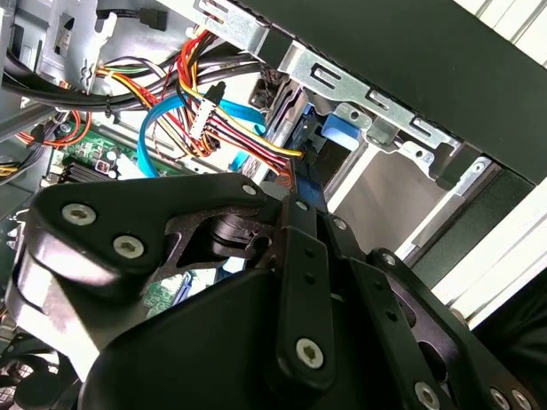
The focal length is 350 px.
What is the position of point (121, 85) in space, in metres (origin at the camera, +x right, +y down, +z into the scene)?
(-0.111, -0.087, 0.255)

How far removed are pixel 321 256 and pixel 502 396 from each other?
5.3 cm

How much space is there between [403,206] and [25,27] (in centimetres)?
30.5

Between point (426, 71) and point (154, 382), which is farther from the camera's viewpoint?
point (426, 71)

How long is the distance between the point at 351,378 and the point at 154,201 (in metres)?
0.06

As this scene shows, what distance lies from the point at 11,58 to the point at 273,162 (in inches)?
5.65

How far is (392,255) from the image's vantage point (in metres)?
0.12

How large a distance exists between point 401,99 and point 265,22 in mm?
58

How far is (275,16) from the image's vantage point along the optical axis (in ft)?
0.39

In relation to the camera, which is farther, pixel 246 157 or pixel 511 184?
pixel 246 157

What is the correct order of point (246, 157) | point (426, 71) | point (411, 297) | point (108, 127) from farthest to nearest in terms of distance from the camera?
point (108, 127)
point (246, 157)
point (426, 71)
point (411, 297)

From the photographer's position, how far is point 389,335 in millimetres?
77

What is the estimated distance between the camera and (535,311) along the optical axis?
0.40 metres

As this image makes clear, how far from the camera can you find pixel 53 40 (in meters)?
0.23

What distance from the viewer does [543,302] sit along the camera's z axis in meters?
0.40

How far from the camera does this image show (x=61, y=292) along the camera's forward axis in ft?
0.22

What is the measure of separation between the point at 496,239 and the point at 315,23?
0.36m

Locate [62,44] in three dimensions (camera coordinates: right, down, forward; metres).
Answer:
(-0.138, -0.105, 0.228)

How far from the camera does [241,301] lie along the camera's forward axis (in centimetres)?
7.8

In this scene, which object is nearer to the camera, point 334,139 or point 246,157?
point 334,139

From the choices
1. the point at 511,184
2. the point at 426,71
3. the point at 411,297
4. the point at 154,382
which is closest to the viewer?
the point at 154,382

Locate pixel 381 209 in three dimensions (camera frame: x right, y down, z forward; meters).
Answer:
(0.078, 0.004, 0.253)

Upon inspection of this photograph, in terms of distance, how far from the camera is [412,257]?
6.86 inches
